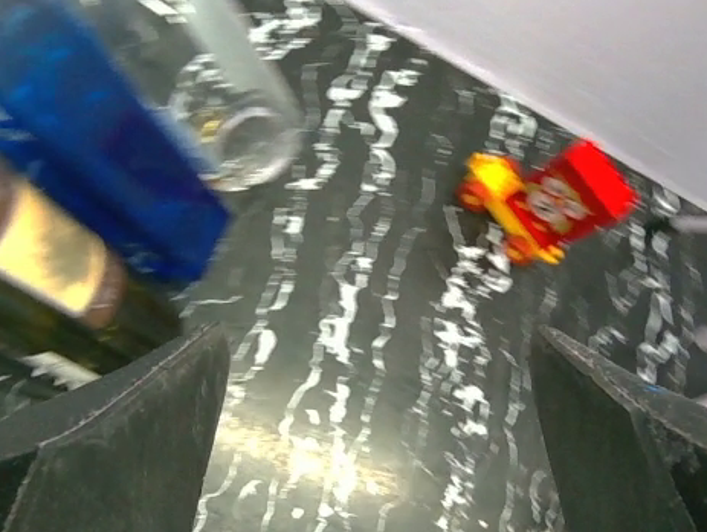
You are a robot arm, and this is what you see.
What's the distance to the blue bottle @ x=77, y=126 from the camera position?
11.8 inches
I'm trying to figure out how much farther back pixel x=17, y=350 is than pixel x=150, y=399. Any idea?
8.3 inches
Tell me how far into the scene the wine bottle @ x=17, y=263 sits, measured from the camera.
10.9 inches
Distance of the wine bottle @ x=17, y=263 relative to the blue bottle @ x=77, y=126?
2.9 inches
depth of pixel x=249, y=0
21.1 inches
